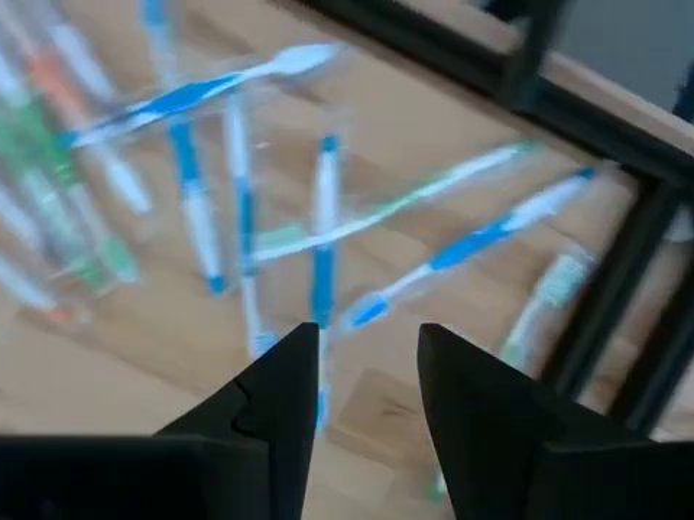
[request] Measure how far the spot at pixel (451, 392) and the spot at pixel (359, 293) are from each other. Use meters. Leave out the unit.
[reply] 0.214
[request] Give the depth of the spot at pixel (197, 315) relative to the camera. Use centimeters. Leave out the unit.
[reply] 29.1
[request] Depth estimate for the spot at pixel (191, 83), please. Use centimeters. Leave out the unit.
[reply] 27.0
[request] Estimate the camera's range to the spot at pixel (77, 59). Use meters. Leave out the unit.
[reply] 0.259
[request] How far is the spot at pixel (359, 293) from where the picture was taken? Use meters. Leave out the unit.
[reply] 0.298
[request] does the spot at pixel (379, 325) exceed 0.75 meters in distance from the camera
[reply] nope
